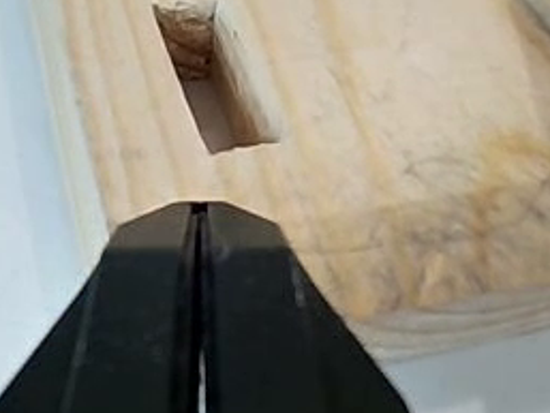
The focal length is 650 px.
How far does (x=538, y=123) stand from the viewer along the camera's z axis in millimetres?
125

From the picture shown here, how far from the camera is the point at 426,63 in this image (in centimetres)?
12.7

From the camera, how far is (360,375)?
0.065 metres

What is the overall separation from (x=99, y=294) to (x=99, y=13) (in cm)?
6.7

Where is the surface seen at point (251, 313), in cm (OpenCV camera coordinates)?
(-0.3, 1.1, 6.7)

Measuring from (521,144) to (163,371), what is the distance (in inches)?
3.30

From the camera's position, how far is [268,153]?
0.349 ft

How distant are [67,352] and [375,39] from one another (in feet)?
0.295

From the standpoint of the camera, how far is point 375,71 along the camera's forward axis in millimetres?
123

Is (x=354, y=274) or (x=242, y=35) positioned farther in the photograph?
(x=242, y=35)

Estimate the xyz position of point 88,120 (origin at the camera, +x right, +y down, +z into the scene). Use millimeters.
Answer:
(-31, -14, 103)

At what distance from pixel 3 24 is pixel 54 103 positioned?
0.132 feet

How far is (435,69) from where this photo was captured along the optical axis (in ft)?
0.417

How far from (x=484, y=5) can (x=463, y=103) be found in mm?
33

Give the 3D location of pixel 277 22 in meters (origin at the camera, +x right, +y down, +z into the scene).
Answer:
(0.000, -0.036, 0.126)

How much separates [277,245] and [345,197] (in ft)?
0.080

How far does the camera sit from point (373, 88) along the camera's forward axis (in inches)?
4.73

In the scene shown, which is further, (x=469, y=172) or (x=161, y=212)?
(x=469, y=172)

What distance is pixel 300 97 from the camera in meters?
0.115

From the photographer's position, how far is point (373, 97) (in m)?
0.119
